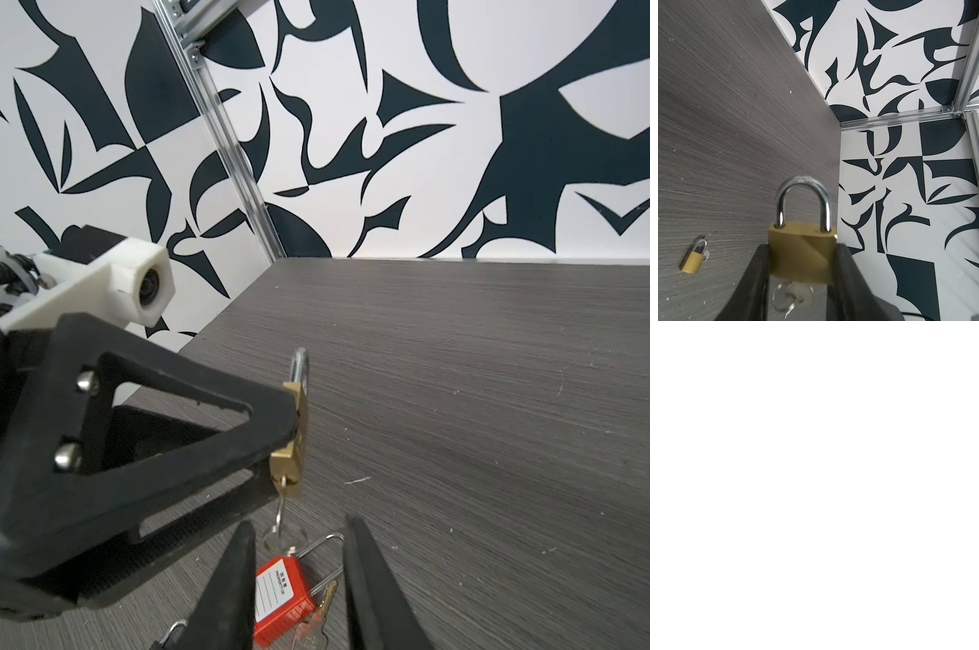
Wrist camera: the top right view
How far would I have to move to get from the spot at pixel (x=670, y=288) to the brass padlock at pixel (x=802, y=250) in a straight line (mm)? 205 millimetres.
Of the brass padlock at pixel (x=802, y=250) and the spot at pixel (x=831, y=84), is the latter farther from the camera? Yes.
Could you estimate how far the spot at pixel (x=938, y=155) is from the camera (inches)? 27.0 inches.
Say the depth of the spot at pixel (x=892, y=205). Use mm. 693 millimetres.
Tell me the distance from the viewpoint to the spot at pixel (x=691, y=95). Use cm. 21.3 centimetres.
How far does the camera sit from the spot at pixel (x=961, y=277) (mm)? 571 millimetres.
